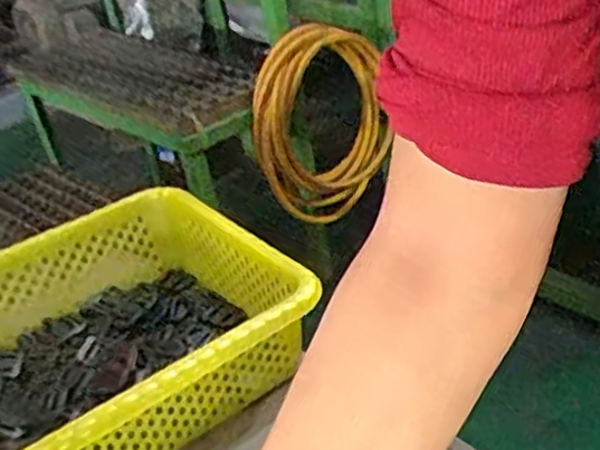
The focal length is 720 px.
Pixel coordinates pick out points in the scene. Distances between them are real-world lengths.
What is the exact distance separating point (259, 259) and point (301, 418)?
311 millimetres

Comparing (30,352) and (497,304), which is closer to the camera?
(497,304)

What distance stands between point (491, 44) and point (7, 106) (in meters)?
2.37

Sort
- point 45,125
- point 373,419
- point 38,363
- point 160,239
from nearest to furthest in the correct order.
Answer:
point 373,419 < point 38,363 < point 160,239 < point 45,125

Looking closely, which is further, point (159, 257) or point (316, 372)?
point (159, 257)

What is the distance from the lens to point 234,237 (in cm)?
65.5

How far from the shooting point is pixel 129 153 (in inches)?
92.49

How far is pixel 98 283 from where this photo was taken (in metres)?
0.72

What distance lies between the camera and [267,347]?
22.07 inches

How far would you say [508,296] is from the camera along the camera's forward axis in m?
0.31

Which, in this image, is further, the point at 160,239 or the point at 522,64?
the point at 160,239

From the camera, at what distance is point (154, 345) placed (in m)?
0.64

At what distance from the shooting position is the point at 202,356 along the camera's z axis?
0.51 meters

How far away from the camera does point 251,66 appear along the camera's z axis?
87.40 inches

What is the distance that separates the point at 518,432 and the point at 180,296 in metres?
0.36

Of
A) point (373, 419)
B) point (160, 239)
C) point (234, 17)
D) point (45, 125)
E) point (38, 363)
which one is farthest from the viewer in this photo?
point (234, 17)

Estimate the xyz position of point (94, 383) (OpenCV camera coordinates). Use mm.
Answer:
(-160, 128, 606)

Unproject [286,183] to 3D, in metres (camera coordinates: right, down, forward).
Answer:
(-0.022, -0.082, 1.493)

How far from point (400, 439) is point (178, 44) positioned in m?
2.25

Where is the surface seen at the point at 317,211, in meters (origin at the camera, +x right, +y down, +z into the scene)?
(0.043, -0.029, 1.597)

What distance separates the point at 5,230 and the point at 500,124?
5.977 ft

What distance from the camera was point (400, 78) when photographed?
27.8 centimetres

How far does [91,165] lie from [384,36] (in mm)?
1009
